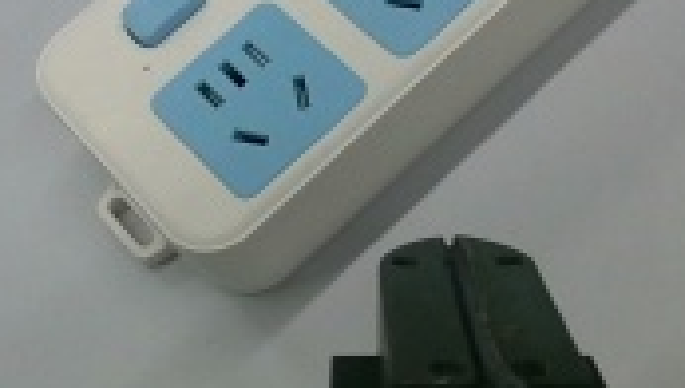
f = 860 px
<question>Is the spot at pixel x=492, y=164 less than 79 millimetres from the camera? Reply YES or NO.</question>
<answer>NO</answer>
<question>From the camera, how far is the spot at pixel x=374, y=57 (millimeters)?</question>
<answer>176 millimetres</answer>
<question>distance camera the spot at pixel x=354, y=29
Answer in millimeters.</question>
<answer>180 millimetres</answer>
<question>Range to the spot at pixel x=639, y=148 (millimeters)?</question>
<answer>190 millimetres</answer>
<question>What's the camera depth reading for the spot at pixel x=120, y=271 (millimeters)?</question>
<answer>203 millimetres</answer>
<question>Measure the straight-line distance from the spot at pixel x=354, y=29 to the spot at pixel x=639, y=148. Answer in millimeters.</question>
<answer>68 millimetres</answer>
